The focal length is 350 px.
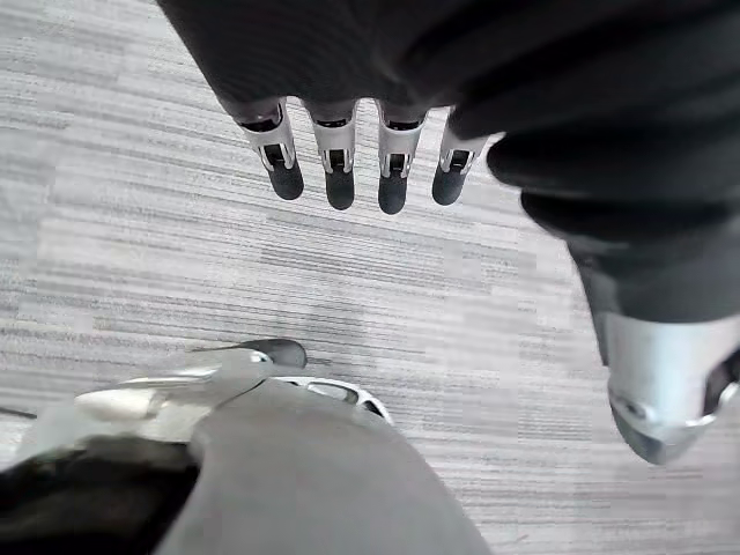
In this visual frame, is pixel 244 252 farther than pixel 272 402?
Yes

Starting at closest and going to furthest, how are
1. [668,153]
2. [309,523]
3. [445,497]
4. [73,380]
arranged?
[668,153] < [309,523] < [445,497] < [73,380]

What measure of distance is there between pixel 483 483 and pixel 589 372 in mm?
291

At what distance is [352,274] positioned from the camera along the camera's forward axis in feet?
1.969

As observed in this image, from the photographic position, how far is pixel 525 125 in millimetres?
64

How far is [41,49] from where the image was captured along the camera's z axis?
52.4 centimetres

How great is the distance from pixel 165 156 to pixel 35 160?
17.8 cm

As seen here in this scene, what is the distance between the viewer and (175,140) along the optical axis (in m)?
0.555

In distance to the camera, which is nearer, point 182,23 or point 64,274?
point 182,23

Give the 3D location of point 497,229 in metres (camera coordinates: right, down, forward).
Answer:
(0.217, -0.110, 0.664)

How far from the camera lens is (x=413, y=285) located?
24.48 inches

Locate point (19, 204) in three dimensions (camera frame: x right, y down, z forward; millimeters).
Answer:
(-524, -121, 504)

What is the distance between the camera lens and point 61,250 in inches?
20.12

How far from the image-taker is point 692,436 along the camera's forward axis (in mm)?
96

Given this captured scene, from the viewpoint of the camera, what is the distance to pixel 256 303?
56.3cm

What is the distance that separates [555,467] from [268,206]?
69.2 centimetres

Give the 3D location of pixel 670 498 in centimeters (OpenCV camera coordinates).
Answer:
(57.7, 42.3, 70.8)

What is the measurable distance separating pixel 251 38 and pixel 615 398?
126mm

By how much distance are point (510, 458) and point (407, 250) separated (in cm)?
41.7

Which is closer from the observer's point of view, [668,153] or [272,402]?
[668,153]

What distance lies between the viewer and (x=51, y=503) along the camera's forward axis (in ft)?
0.310

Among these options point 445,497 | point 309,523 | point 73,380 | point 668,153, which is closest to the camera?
point 668,153

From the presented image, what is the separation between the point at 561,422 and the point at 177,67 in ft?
2.958
